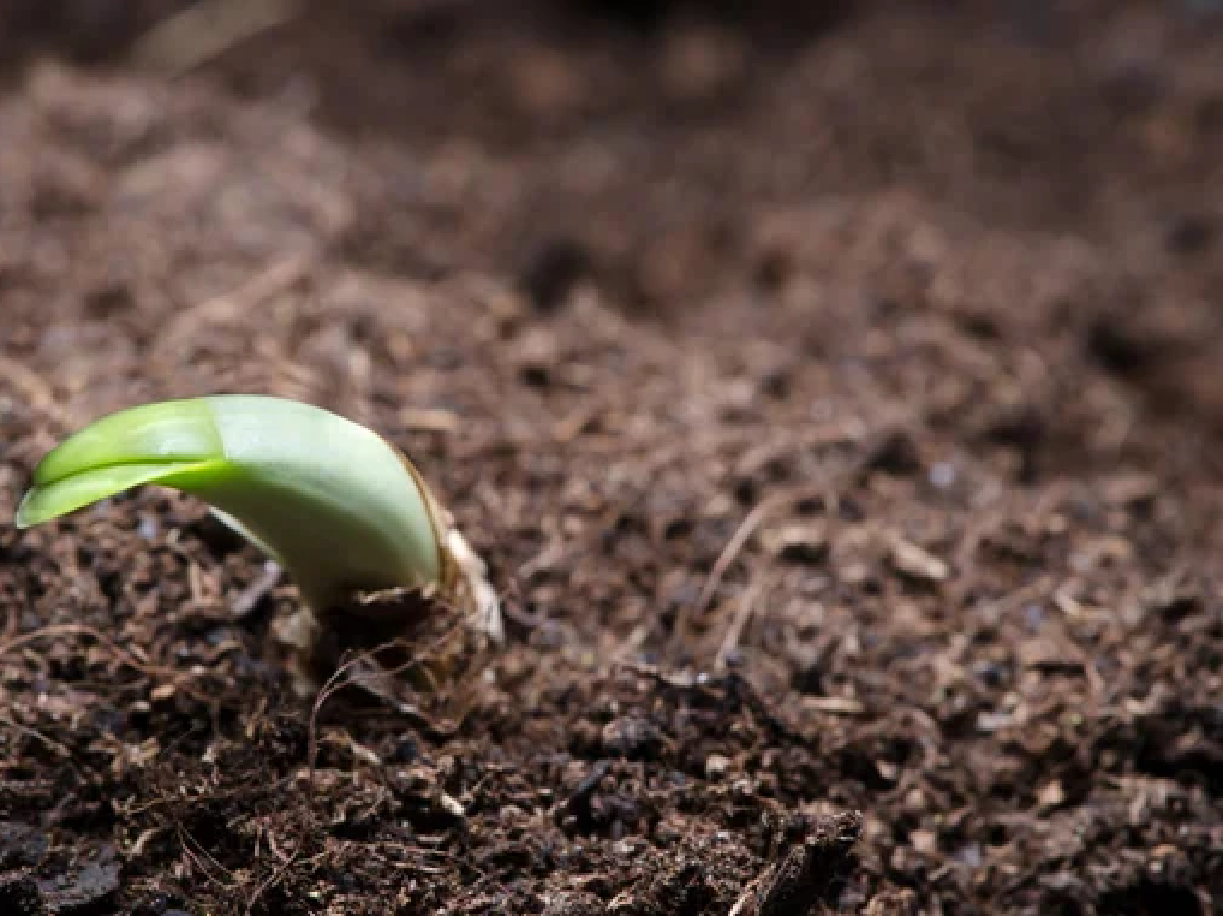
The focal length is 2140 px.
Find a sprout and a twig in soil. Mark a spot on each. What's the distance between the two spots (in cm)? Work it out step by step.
Sprout: pixel (289, 501), depth ~ 16.8 cm
Twig in soil: pixel (219, 25), depth ~ 29.3 cm
Difference across the image ~ 6.6 cm
Depth difference = 29.3 - 16.8 = 12.5 cm
Distance = sqrt(difference across the image**2 + depth difference**2) = sqrt(6.6**2 + 12.5**2) = 14.1 cm
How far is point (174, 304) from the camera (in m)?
0.222
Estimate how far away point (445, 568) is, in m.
0.179
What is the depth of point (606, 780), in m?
0.180
